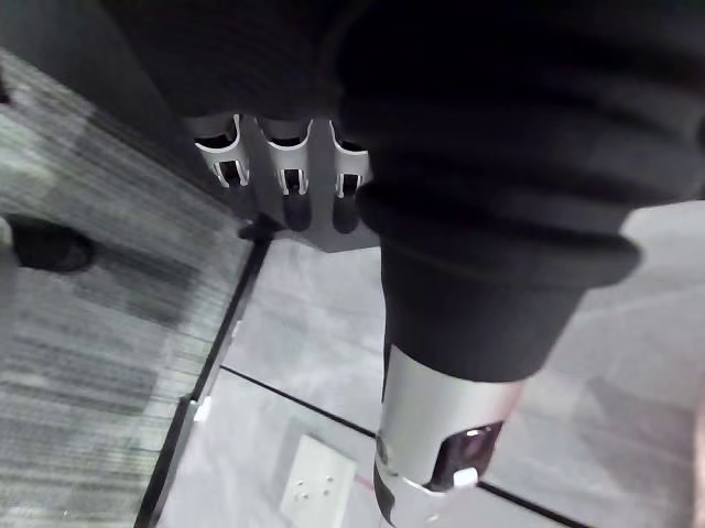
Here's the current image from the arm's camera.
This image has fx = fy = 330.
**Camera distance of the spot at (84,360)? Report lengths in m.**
0.496 m.

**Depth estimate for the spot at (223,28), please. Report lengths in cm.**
5.4 cm.

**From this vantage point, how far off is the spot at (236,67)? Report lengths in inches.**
2.4 in.

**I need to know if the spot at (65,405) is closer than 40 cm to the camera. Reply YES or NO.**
NO.

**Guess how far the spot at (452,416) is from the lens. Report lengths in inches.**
2.5 in.

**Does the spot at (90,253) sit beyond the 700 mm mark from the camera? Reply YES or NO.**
NO.

